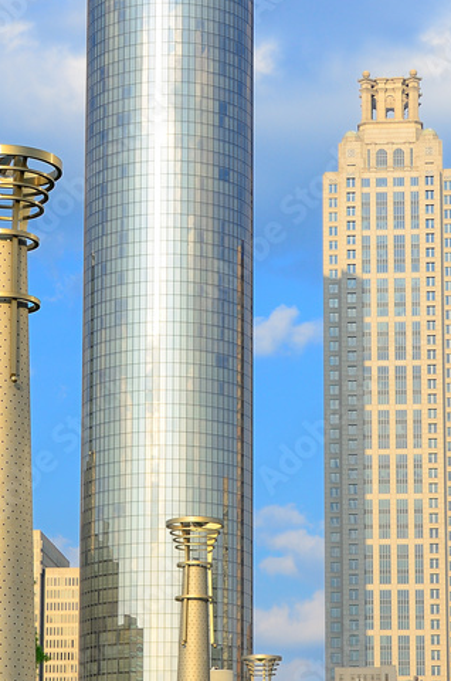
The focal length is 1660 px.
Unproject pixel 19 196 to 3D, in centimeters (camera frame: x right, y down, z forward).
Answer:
(-429, -298, 3462)

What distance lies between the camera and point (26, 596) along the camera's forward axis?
107ft

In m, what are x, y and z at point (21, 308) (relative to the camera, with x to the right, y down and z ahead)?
(-4.24, -0.66, 34.58)

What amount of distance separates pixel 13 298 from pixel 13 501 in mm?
4285

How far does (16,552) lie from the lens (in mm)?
32784

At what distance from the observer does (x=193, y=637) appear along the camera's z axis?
61475 millimetres

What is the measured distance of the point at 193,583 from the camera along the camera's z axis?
63047 millimetres

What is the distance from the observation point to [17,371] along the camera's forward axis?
111 feet

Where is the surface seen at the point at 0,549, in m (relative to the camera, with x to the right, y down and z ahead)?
(-4.46, 4.15, 32.59)

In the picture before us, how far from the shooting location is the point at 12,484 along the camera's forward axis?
33097 mm

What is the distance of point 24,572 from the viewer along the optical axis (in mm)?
32946

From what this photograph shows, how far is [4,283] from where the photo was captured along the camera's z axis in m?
34.3

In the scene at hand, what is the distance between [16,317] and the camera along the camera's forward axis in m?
34.3
